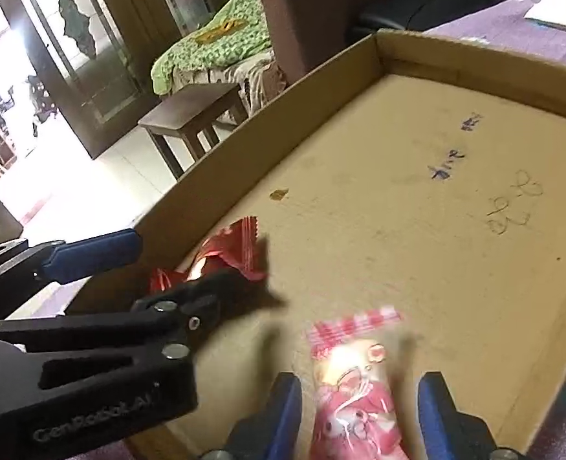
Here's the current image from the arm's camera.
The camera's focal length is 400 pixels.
Of the spot at pixel (264,236) and the spot at pixel (180,398), the lower depth value goes to the spot at pixel (180,398).
A string stretched from the spot at pixel (180,398) to the spot at pixel (335,433) would measure five centimetres.
The photo places the spot at pixel (337,127) at a depth of twenty-seven centimetres.
The spot at pixel (283,202) appears at a camera distance of twenty-four centimetres.
In this photo, of the spot at pixel (335,433) and the spot at pixel (195,178), the one closer to the camera is the spot at pixel (335,433).
From the viewpoint of this photo, the spot at pixel (117,98) is two hundred seventy-six centimetres away.
